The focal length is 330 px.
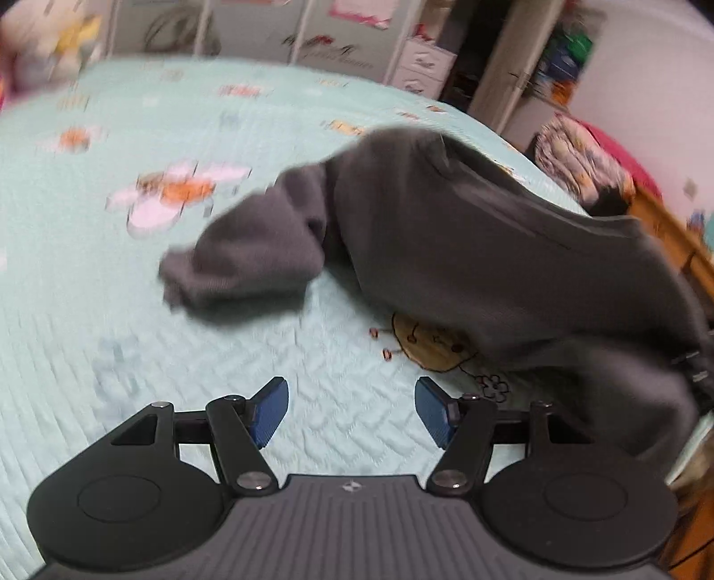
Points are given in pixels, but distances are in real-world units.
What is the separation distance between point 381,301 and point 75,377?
25.4 cm

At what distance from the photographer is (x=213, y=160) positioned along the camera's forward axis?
40.6cm

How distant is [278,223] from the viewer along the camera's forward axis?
23.6 centimetres

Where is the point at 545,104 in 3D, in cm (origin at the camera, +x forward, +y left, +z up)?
(206.3, -159.4, 165.3)

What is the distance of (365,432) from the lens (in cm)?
21.0

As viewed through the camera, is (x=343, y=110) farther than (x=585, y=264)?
Yes

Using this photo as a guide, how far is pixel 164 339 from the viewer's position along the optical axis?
0.210 metres

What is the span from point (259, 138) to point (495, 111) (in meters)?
2.643

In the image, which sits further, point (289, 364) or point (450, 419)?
point (289, 364)

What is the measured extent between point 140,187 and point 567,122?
6.341 feet

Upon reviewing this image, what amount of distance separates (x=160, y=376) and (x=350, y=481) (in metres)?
0.183

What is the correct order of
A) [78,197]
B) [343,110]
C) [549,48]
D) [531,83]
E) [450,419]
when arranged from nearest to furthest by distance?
[450,419] → [78,197] → [343,110] → [549,48] → [531,83]

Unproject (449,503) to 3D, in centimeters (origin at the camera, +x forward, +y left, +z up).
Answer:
(5.3, -1.8, -3.8)

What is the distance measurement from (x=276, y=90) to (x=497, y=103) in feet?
7.833

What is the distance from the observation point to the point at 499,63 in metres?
2.288

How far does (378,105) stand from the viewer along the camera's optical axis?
35.49 inches

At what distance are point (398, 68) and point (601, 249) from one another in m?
2.410

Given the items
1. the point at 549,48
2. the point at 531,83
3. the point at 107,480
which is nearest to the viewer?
the point at 107,480

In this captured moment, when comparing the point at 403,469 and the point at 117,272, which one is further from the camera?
the point at 117,272

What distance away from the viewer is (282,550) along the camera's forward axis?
0.136 ft

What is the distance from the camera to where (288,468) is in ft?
0.585

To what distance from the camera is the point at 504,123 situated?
86.44 inches

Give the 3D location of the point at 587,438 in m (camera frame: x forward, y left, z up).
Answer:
(0.069, -0.064, -0.037)
